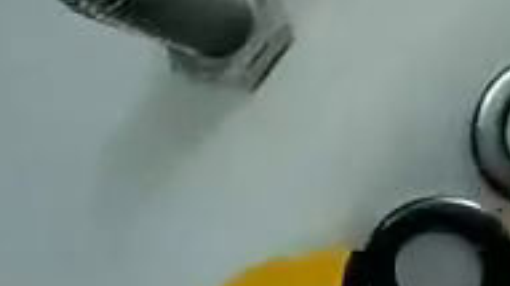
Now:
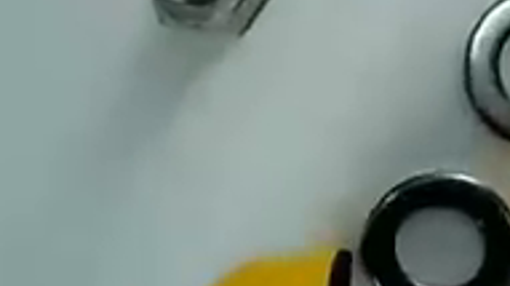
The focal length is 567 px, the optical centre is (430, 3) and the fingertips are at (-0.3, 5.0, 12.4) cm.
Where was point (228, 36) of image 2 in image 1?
[241, 90]
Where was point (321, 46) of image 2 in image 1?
[332, 103]
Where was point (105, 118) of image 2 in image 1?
[113, 159]
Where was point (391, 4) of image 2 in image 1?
[402, 65]
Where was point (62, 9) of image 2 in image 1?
[76, 50]
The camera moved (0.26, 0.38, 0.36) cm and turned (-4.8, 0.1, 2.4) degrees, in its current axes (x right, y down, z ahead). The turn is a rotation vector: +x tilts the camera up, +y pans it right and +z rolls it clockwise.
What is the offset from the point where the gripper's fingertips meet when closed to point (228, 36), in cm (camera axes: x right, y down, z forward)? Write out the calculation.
Same point in image 1: (241, 90)
Lens distortion: too large to triangulate
Estimated depth ≈ 13.2 cm
Right of the camera ≈ -4.9 cm
Down from the camera ≈ 0.8 cm
Offset = (right, down, depth) − fingertips = (-4.9, 0.8, 13.2) − (-0.3, 5.0, 12.4) = (-4.6, -4.2, 0.8) cm
Between the fingers? no
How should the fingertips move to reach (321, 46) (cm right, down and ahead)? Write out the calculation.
Same point in image 1: (332, 103)
Lens distortion: small
Corrected for the turn = (332, 103) rotated by (4.8, -0.1, -2.4) degrees = (335, 59)
Disparity in x = 335 − 321 = 14 px
Pixels from centre = 335 − 430 = -95 px
Depth = (focal length × move right − pixels from centre × move ahead) ÷ disparity = (567 × 0.26 − (-95) × 0.36) ÷ 14 = (147.42 − (-34.2)) ÷ 14 = 181.62 ÷ 14 = 13.0 cm
Right of the camera = (x − centre x) × depth ÷ focal length = (321 − 430) × 13.0 ÷ 567 = -2.5 cm
Down from the camera = (y − centre y) × depth ÷ focal length = (46 − 3) × 13.0 ÷ 567 = 1.0 cm
Offset = (right, down, depth) − fingertips = (-2.5, 1.0, 13.0) − (-0.3, 5.0, 12.4) = (-2.2, -4.0, 0.6) cm
Between the fingers? no
